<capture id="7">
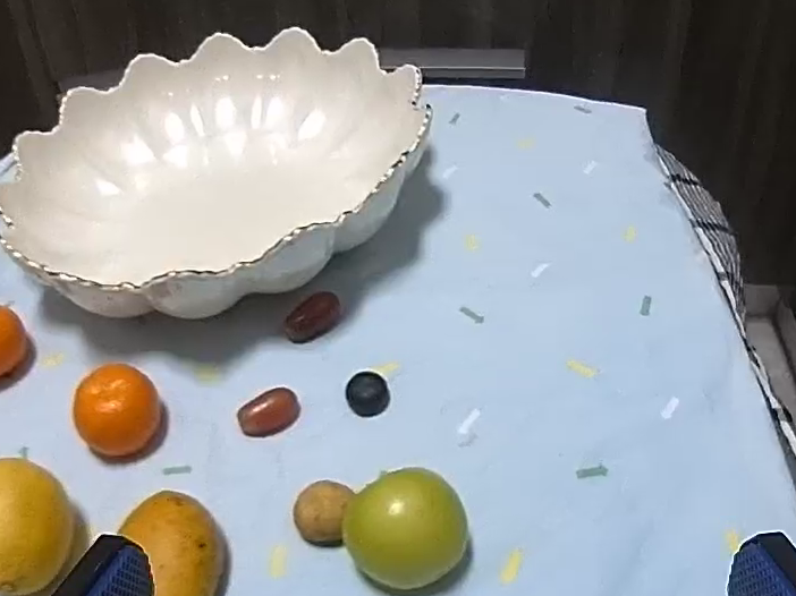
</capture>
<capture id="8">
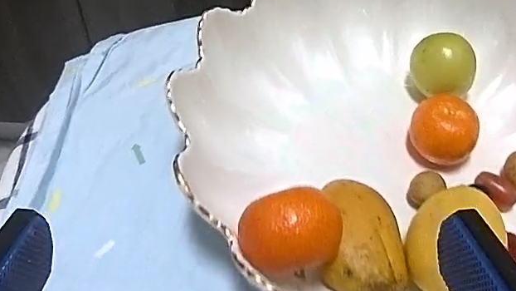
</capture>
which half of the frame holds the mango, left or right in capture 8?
Right.
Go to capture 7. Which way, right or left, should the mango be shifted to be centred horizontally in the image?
Right.
